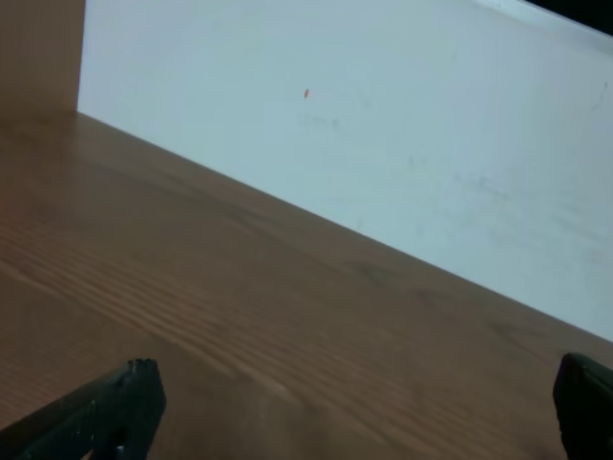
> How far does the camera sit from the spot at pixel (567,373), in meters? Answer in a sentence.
The spot at pixel (567,373) appears at a camera distance of 0.085 meters.
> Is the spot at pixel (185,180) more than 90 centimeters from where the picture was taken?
No
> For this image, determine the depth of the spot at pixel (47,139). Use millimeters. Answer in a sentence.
The spot at pixel (47,139) is at a depth of 625 millimeters.
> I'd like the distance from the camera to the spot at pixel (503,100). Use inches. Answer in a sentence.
In this image, the depth of the spot at pixel (503,100) is roughly 21.2 inches.
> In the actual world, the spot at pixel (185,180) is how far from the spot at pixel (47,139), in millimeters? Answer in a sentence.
Measured in 3D, the distance from the spot at pixel (185,180) to the spot at pixel (47,139) is 195 millimeters.
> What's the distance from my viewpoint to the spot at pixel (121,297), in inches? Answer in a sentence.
The camera is separated from the spot at pixel (121,297) by 15.5 inches.
